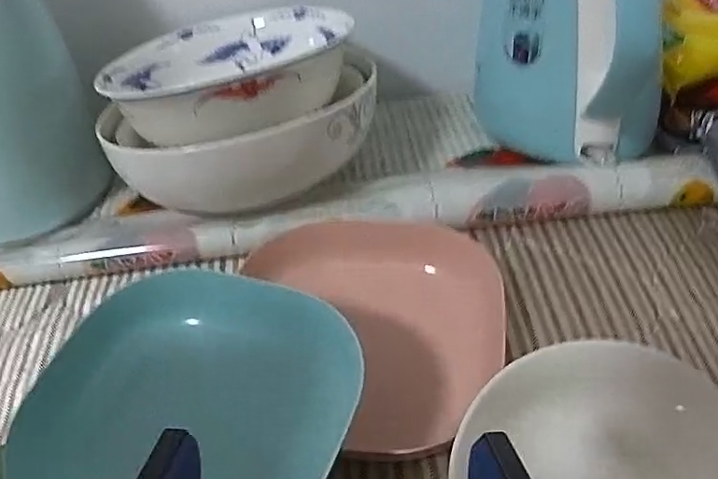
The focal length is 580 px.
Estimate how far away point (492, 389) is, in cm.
20.4
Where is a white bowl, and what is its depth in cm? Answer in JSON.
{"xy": [253, 171], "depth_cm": 31.5}
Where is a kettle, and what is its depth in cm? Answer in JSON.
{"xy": [569, 23], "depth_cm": 30.5}
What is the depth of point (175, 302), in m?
0.264
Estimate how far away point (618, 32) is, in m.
0.254
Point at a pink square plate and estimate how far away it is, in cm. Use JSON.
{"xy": [418, 293], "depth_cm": 31.8}
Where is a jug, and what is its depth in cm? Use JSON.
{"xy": [8, 112], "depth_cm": 33.4}
